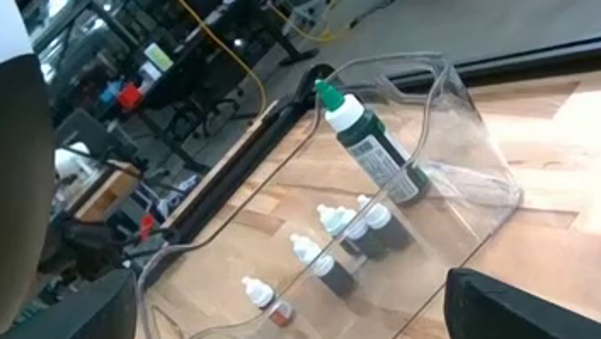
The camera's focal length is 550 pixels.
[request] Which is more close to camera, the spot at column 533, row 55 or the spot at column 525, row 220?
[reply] spot at column 525, row 220
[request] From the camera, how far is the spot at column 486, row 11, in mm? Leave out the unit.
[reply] 2994
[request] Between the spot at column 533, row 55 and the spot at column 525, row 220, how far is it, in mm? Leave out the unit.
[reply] 175
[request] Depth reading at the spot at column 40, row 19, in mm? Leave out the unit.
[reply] 4032
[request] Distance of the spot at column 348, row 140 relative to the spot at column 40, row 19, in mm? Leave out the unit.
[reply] 4273
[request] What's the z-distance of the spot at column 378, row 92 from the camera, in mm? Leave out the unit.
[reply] 473
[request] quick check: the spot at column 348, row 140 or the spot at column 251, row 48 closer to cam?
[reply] spot at column 348, row 140
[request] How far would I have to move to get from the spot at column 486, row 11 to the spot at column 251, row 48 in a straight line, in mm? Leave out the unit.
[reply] 2582
